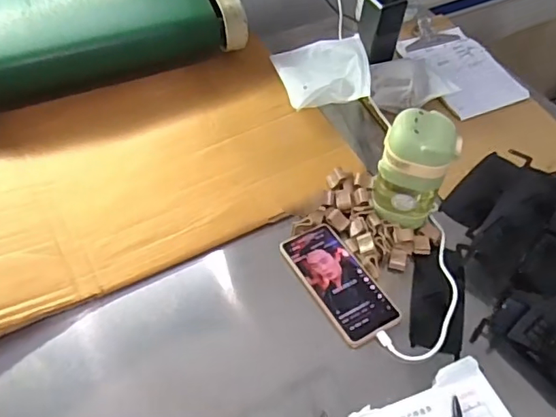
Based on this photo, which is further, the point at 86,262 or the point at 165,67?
the point at 165,67

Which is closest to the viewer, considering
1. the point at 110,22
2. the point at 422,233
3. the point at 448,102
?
the point at 422,233

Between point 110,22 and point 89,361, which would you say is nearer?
point 89,361

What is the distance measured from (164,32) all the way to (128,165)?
0.711 ft

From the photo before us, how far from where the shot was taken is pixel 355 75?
2.684 ft

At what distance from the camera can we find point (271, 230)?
27.98 inches

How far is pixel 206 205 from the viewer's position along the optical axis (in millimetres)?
733

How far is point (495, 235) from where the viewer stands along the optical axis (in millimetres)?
776

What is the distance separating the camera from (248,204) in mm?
737

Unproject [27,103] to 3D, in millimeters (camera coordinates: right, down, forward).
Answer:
(-356, -150, 755)

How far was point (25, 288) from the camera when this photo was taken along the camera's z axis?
0.61 meters

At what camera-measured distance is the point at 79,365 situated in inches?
23.47

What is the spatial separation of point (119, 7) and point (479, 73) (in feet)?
1.98

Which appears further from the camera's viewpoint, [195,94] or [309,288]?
[195,94]

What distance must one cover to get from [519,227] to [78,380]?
607 mm

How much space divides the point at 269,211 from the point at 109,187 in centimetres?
22.1

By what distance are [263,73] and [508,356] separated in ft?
1.76

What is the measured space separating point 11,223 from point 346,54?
21.28 inches

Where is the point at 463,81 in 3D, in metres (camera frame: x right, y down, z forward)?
(0.314, -0.215, 0.917)

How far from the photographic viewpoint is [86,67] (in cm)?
78.0

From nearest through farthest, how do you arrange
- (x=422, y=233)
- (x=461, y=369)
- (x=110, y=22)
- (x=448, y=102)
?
(x=461, y=369)
(x=422, y=233)
(x=110, y=22)
(x=448, y=102)

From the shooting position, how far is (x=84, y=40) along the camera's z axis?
772mm

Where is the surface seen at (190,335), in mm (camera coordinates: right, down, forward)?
(-101, 147, 624)
